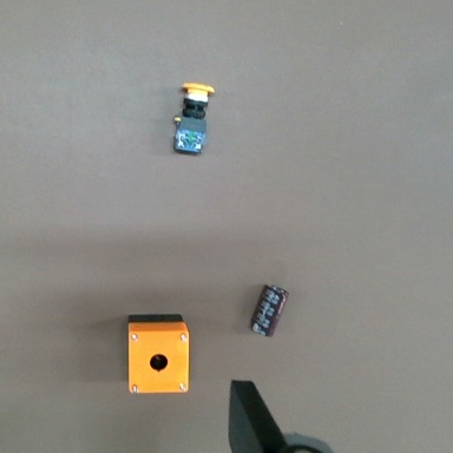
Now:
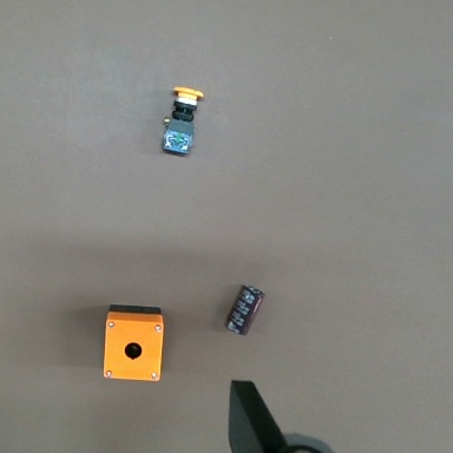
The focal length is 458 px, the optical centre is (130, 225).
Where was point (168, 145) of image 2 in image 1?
[180, 145]
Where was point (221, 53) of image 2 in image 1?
[229, 45]
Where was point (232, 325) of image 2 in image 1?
[258, 327]
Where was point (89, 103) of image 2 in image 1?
[94, 105]
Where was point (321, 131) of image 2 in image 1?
[337, 120]
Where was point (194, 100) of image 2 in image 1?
[204, 96]
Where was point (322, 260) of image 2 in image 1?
[345, 253]
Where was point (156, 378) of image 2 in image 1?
[184, 388]
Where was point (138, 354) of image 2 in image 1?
[164, 365]
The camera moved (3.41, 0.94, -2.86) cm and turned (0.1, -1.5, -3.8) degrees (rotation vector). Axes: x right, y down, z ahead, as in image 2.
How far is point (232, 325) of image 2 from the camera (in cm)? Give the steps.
Match in image 1: (258, 327)
Lens distortion: small
With the camera's turn undone = (258, 327) rotated by (-0.1, 1.5, 3.8) degrees = (264, 337)
Disparity in x = 264 − 232 = 32 px
Pixels from centre = 264 − 130 = 134 px
Depth = (focal length × move right − pixels from centre × move ahead) ÷ disparity = (458 × 3.41 − 134 × (-2.86)) ÷ 32 = (1561.78 − (-383.24)) ÷ 32 = 1945.02 ÷ 32 = 60.8 cm
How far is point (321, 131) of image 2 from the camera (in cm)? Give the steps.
Match in image 1: (337, 120)
Lens distortion: small
With the camera's turn undone = (337, 120) rotated by (-0.1, 1.5, 3.8) degrees = (358, 134)
Disparity in x = 358 − 321 = 37 px
Pixels from centre = 358 − 130 = 228 px
Depth = (focal length × move right − pixels from centre × move ahead) ÷ disparity = (458 × 3.41 − 228 × (-2.86)) ÷ 37 = (1561.78 − (-652.08)) ÷ 37 = 2213.86 ÷ 37 = 59.8 cm
